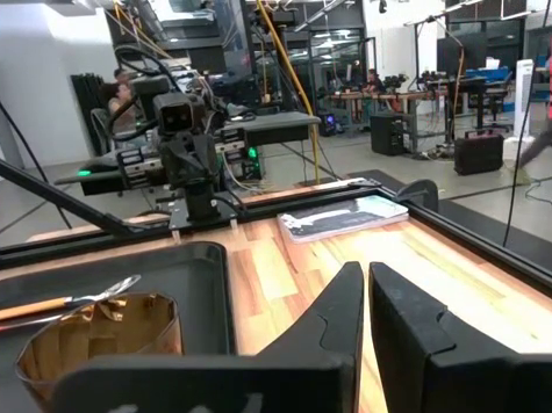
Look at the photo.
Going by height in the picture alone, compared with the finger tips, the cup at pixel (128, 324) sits lower.
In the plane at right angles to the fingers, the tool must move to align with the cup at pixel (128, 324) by 0.154 m left and 0.112 m down.
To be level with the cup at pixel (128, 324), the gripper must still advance 0.121 m.
